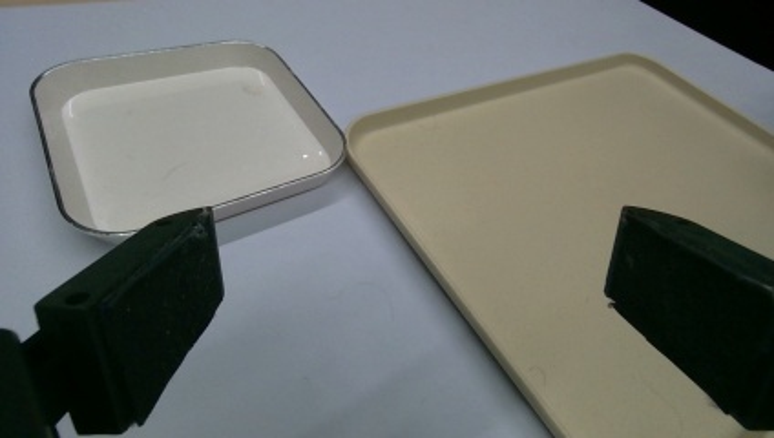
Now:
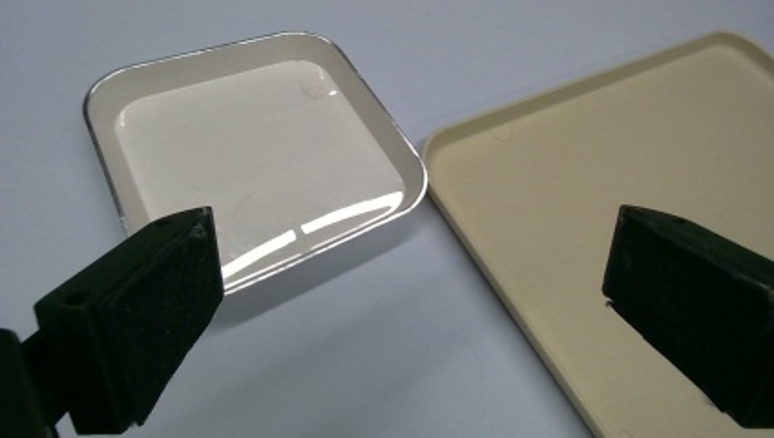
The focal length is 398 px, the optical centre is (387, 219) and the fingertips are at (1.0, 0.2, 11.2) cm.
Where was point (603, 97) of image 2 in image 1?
[525, 100]
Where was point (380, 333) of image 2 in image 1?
[296, 279]
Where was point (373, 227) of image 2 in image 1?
[289, 185]
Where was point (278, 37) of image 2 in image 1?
[224, 45]
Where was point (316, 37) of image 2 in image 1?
[259, 46]
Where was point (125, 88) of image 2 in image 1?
[75, 79]
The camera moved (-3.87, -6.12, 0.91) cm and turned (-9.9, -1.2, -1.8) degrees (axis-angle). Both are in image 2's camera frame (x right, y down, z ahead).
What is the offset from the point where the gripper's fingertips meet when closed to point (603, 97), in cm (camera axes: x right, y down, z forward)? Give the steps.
Same point in image 1: (525, 100)
Lens distortion: small
Corrected for the turn = (525, 100) rotated by (9.9, 1.2, 1.8) degrees = (550, 24)
Shift in y = 24 - 97 = -73 px
Pixels from centre = 24 - 219 = -195 px
Depth = (focal length · move down - pixels from centre · move ahead) / shift = (398 · (-6.12) - (-195) · 0.91) / (-73) = (-2435.76 - (-177.45)) / (-73) = -2258.31 / (-73) = 30.9 cm
Right of the camera ≈ 16.9 cm
Down from the camera ≈ -9.6 cm
From the fingertips = (right, down, depth) - fingertips = (16.9, -9.6, 30.9) - (1.0, 0.2, 11.2) = (15.9, -9.8, 19.7) cm
Would the fingertips close on that exact spot? no
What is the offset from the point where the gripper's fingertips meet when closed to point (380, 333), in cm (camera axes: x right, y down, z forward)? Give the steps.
Same point in image 1: (296, 279)
Lens distortion: small
Corrected for the turn = (296, 279) rotated by (9.9, 1.2, 1.8) degrees = (305, 207)
Shift in y = 207 - 333 = -126 px
Pixels from centre = 207 - 219 = -12 px
Depth = (focal length · move down - pixels from centre · move ahead) / shift = (398 · (-6.12) - (-12) · 0.91) / (-126) = (-2435.76 - (-10.92)) / (-126) = -2424.84 / (-126) = 19.2 cm
Right of the camera = (x - centre x) · depth / focal length = (380 - 387) · 19.2 / 398 = -0.3 cm
Down from the camera = (y - centre y) · depth / focal length = (333 - 219) · 19.2 / 398 = 5.5 cm
From the fingertips = (right, down, depth) - fingertips = (-0.3, 5.5, 19.2) - (1.0, 0.2, 11.2) = (-1.3, 5.3, 8.0) cm
Would the fingertips close on that exact spot? no
